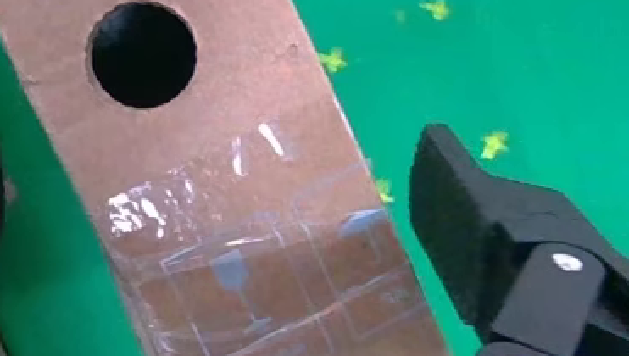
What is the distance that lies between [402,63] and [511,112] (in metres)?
0.072

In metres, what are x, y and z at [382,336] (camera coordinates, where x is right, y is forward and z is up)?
(0.012, 0.148, -0.030)

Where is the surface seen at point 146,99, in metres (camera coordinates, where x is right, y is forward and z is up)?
(-0.031, 0.132, 0.014)

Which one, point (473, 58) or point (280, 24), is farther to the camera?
point (473, 58)

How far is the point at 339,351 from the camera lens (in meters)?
0.146

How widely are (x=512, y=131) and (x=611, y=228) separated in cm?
8.8

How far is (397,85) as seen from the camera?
0.417 m

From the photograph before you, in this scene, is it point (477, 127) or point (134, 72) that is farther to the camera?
point (477, 127)

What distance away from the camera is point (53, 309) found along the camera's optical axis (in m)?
0.371

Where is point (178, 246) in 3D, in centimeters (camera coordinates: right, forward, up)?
(-2.5, 13.4, -1.3)

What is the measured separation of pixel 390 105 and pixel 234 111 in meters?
0.291

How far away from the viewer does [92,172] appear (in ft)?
0.420

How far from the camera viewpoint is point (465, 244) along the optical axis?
143mm

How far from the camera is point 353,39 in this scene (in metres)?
0.404

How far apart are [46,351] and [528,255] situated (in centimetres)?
31.0

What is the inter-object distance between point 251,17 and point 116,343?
0.296 metres

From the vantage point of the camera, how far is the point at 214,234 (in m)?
0.136

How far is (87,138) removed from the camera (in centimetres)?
12.7

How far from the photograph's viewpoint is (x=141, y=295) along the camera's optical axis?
13.3 cm

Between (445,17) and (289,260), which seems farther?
(445,17)
